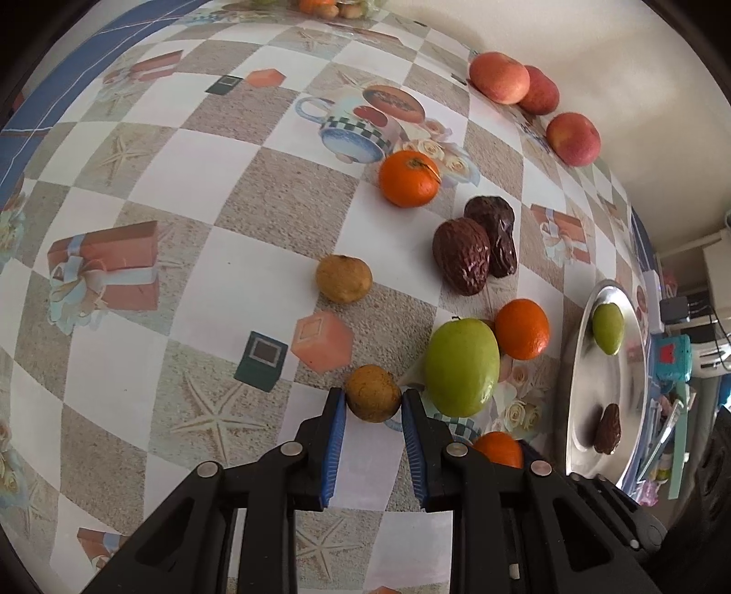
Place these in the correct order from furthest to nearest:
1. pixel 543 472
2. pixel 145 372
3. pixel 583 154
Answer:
pixel 583 154 > pixel 145 372 > pixel 543 472

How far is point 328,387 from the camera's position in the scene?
13.4 cm

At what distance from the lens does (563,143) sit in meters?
0.236

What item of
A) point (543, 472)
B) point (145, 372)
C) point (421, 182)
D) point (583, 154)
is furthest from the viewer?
point (583, 154)

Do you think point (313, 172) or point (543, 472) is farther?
point (313, 172)

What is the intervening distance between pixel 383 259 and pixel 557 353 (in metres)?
0.168

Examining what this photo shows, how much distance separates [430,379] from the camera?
0.431 ft

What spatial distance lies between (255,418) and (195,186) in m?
0.130

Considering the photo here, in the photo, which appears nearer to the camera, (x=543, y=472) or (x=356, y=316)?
(x=543, y=472)

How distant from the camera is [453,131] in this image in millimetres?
189

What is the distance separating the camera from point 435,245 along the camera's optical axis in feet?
0.491

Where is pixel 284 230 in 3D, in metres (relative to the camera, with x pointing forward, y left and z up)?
(0.138, 0.045, 0.048)

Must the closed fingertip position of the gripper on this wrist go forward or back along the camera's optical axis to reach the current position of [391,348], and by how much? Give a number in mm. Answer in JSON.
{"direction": "forward", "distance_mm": 18}

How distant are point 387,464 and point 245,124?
224 mm

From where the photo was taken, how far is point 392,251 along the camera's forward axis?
15.7 cm

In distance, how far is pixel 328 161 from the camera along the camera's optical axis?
0.499 ft

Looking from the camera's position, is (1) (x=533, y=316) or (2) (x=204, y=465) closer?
(2) (x=204, y=465)

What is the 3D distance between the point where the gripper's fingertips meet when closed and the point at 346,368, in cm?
1.8

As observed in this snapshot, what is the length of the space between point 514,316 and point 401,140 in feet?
0.470

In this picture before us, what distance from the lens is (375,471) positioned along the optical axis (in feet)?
0.446

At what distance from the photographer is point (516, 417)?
0.567 feet

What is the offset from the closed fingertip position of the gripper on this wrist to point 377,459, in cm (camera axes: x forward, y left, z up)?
(0.7, -0.4, -3.9)

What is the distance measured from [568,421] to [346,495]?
15.2 centimetres

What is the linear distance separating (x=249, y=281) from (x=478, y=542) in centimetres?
13.7

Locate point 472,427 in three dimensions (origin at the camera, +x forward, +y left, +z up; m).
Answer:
(0.159, -0.064, -0.067)

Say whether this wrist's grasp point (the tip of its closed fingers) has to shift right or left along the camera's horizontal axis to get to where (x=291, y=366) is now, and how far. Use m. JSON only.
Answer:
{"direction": "left", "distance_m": 0.037}

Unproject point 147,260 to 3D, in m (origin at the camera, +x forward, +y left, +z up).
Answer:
(0.110, 0.116, 0.032)
